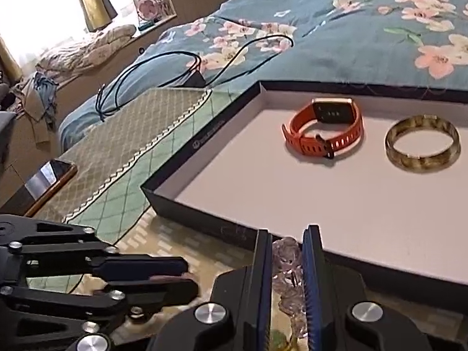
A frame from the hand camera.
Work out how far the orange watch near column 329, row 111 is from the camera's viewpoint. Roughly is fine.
About 354 mm
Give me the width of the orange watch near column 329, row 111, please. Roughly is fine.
About 69 mm
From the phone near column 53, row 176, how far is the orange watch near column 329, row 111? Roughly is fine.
About 353 mm
